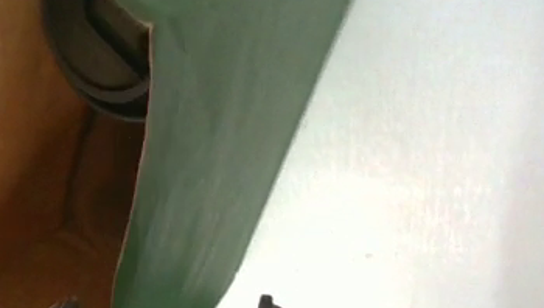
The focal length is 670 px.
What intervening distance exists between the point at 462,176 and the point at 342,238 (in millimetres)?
76

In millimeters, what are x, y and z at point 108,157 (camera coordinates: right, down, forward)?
(-93, 2, 372)

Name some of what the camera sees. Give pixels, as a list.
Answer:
- bag wall (240,67)

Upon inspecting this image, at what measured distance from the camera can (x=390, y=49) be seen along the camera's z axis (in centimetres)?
36.6

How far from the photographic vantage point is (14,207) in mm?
319

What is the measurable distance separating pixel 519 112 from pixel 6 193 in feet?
0.841

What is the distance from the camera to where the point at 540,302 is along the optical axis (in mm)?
384

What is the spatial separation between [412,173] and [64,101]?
0.625ft

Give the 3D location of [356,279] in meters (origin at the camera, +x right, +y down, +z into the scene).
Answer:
(0.050, 0.076, 0.410)

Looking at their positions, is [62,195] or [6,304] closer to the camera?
[6,304]

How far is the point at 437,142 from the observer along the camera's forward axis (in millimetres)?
373

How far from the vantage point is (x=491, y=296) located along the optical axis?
1.280ft

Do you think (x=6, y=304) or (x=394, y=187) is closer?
(x=6, y=304)

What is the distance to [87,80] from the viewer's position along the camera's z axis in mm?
260

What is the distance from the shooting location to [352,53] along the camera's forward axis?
37.2cm

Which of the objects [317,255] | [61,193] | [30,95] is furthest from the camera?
[317,255]

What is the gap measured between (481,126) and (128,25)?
0.653 ft

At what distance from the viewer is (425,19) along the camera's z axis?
358 millimetres
